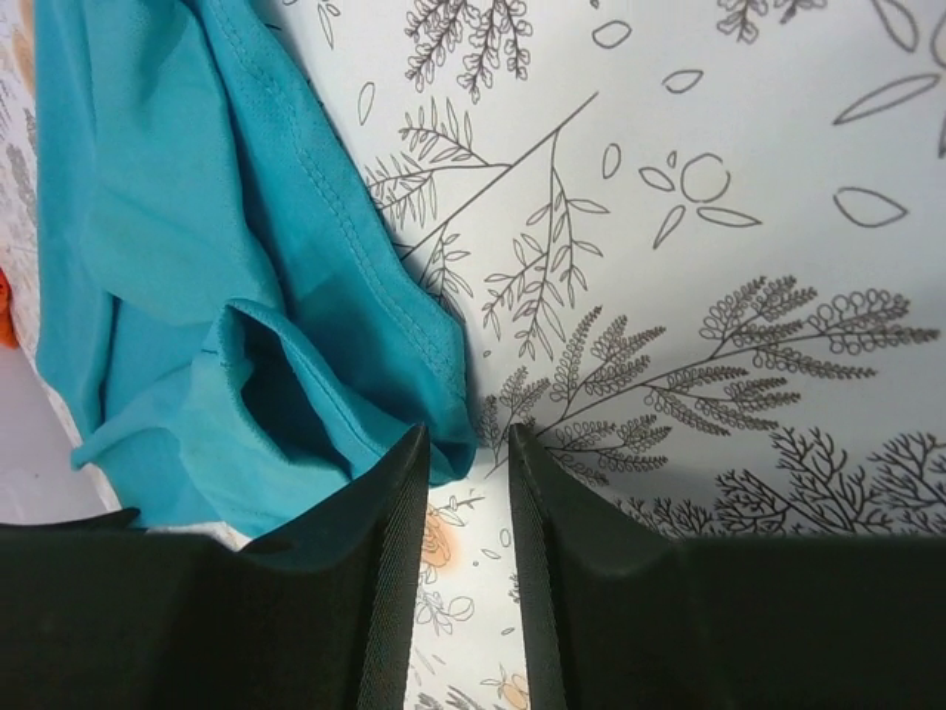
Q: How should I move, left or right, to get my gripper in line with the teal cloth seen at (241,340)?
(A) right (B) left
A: B
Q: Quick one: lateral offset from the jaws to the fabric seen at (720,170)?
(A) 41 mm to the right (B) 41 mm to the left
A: A
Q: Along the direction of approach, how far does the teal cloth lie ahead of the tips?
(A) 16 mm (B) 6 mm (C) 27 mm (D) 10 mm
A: C
